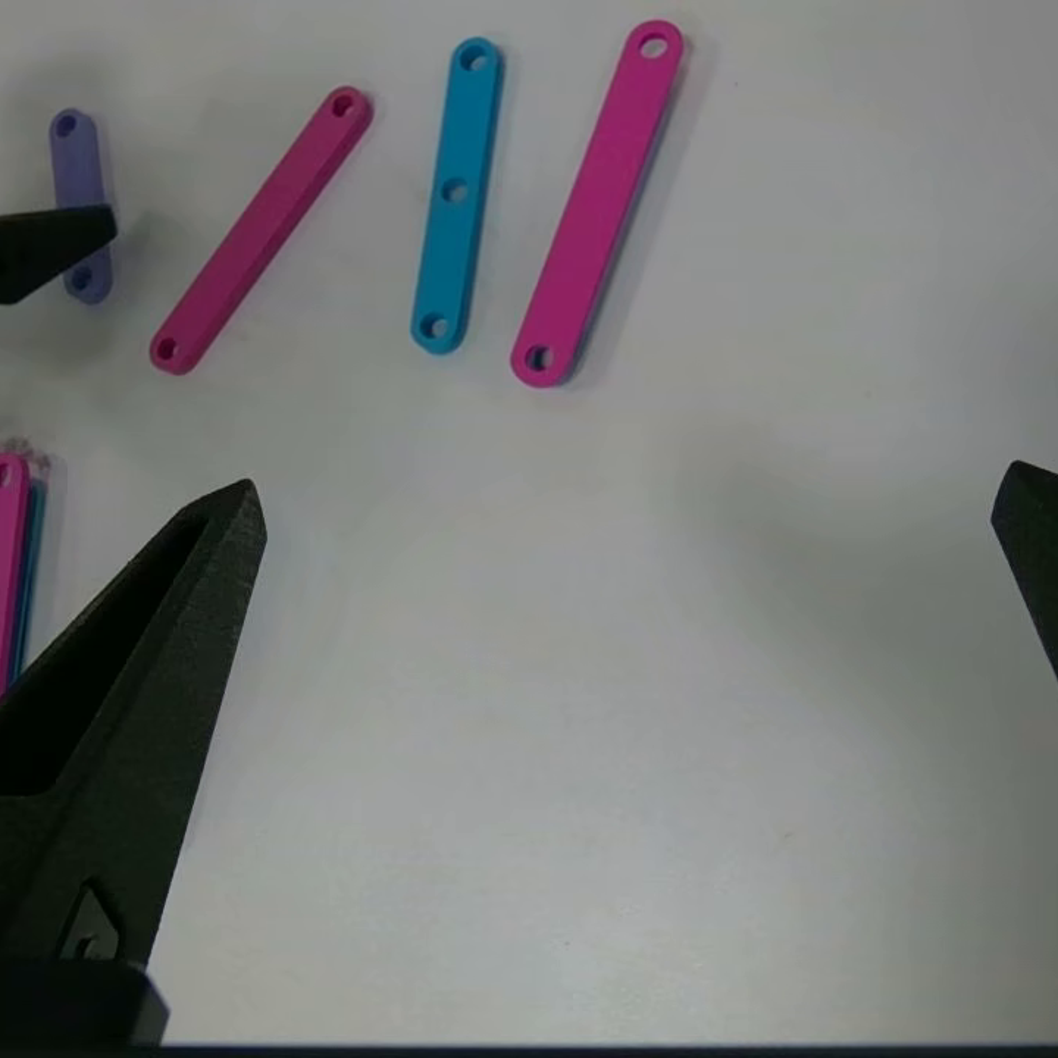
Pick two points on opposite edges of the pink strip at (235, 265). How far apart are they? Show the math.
Actual span ~ 12.8 cm
Opposite edges: (160, 369), (360, 93)
Span in pixels = sqrt((360 - 160)**2 + (369 - 93)**2) = 341 px
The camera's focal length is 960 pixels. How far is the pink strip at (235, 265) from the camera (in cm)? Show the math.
Distance = focal length * actual span / span in pixels = 960 * 12.8 / 341 = 36.0 cm
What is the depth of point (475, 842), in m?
0.301
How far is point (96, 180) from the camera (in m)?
0.389
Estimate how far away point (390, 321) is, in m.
0.344
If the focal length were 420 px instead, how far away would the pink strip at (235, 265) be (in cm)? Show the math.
Distance = focal length * actual span / span in pixels = 420 * 12.8 / 341 = 15.8 cm
